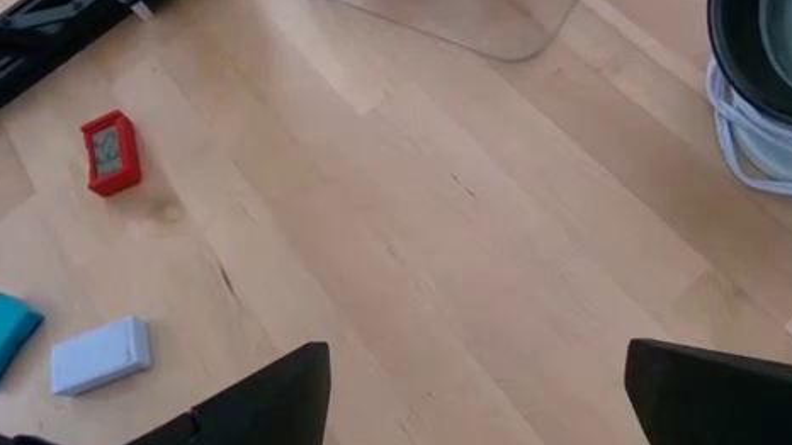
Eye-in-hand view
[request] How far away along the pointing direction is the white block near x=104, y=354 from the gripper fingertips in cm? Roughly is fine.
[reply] 22 centimetres more.
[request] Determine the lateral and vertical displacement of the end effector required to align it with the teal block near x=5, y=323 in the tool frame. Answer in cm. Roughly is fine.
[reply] The sideways and vertical offset from the gripper's axis to the teal block near x=5, y=323 is 31 centimetres left and 11 centimetres down.
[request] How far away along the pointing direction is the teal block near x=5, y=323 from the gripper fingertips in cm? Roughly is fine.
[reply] 25 centimetres more.
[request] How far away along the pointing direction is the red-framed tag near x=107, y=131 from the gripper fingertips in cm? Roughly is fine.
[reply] 35 centimetres more.
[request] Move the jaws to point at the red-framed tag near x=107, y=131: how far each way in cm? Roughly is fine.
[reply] The move is 27 centimetres left and 1 centimetre up.
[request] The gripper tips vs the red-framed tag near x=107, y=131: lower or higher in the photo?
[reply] In the photo, the gripper tips appear lower than the red-framed tag near x=107, y=131.
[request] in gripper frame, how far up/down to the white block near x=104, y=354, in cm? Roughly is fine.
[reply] The up/down offset of the white block near x=104, y=354 from the tool axis, in gripper coordinates, is 12 centimetres down.
